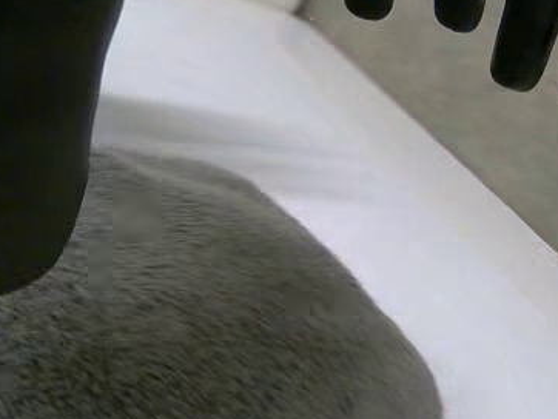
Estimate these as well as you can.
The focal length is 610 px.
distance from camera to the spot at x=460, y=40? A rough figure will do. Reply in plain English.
Its depth is about 750 millimetres.
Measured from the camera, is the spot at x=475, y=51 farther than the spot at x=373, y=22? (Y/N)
N
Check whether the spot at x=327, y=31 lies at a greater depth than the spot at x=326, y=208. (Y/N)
Y
